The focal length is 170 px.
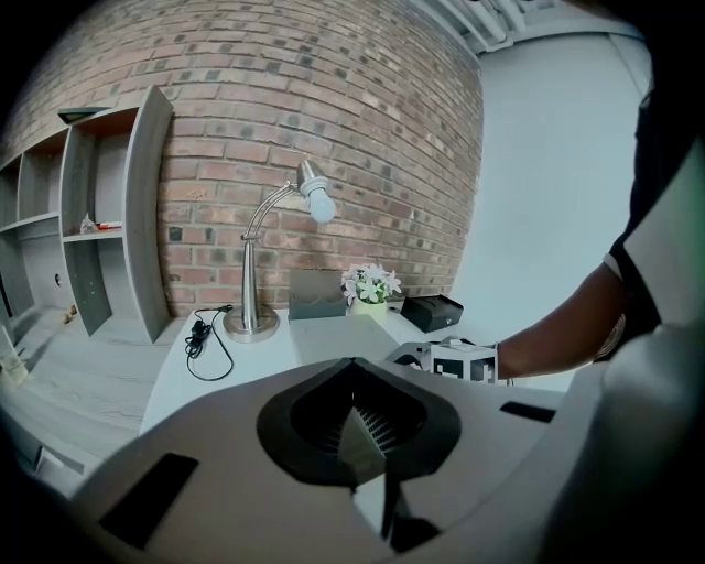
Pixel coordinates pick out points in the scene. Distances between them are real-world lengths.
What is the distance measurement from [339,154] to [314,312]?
0.48m

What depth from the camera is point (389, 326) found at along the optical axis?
0.56m

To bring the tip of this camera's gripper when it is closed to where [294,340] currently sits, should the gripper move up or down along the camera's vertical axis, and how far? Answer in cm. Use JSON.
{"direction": "down", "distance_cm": 8.5}

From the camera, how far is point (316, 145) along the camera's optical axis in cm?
40.7

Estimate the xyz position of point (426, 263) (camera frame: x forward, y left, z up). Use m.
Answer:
(0.795, -0.388, 0.077)

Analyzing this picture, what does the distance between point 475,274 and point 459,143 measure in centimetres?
74.6

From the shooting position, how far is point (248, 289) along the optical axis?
374mm

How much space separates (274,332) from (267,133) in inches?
21.42

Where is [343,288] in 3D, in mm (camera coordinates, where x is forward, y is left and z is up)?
(549, 23, -30)

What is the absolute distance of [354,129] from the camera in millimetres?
428

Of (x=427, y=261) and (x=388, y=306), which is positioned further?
(x=427, y=261)

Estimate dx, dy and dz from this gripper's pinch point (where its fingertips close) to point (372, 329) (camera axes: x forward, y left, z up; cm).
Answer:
(33.1, -5.5, -8.6)

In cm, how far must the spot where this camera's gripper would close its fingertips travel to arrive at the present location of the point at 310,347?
26.0

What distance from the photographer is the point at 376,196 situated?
0.55m

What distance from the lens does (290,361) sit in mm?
341

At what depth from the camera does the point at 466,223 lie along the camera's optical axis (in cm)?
85.1

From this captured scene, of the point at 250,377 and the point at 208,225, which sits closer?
the point at 250,377

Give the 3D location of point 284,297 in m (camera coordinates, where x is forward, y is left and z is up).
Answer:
(0.531, 0.217, -0.063)

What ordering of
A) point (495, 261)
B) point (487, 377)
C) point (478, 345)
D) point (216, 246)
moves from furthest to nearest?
1. point (495, 261)
2. point (478, 345)
3. point (216, 246)
4. point (487, 377)

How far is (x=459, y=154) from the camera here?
2.145 ft

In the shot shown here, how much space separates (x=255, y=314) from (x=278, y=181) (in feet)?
1.22

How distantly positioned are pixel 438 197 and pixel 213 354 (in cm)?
99.0

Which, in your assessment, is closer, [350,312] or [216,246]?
[216,246]

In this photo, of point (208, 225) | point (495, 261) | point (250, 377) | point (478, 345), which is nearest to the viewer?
point (250, 377)

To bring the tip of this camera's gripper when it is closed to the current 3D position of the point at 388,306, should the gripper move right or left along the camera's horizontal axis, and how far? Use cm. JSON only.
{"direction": "right", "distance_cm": 15.9}

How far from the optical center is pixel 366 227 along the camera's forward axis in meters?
0.57

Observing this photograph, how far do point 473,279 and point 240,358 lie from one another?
1.16m
